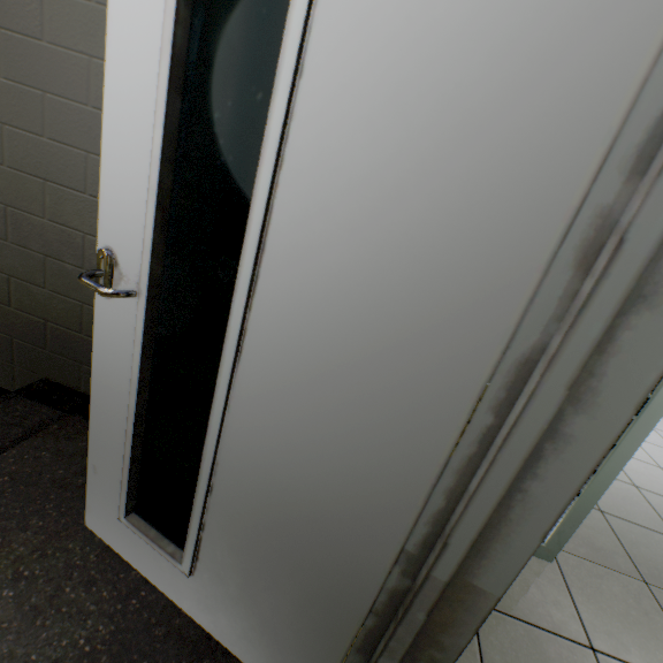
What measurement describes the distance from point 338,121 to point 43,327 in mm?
1960

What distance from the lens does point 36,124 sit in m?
1.58

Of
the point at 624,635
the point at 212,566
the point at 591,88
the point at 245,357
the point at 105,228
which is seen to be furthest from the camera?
the point at 624,635

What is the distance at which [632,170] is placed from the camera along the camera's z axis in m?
0.53

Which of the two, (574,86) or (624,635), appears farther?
(624,635)

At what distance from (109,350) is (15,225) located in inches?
47.8

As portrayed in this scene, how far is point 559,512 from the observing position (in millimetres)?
711

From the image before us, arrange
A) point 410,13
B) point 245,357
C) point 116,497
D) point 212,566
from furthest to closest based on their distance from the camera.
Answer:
point 116,497 → point 212,566 → point 245,357 → point 410,13

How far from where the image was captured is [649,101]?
19.9 inches

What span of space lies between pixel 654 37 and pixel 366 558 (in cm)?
96

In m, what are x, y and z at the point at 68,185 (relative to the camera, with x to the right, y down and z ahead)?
(-1.12, -0.62, 1.63)

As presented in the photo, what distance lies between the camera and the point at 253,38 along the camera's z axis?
69cm

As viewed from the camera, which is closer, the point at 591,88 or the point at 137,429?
the point at 591,88

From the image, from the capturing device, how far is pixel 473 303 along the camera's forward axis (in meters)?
0.59

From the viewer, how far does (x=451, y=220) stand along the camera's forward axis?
577mm

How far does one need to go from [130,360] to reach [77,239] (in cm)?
103

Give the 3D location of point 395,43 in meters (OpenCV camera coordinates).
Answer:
(0.10, -0.43, 0.57)

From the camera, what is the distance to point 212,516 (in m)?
0.99

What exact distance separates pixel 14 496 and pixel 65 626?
558 millimetres

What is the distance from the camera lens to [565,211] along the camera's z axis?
1.67 ft

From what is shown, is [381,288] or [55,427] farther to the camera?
[55,427]

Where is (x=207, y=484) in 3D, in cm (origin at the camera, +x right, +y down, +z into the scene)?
(-32, 40, 95)

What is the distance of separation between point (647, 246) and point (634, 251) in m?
0.02
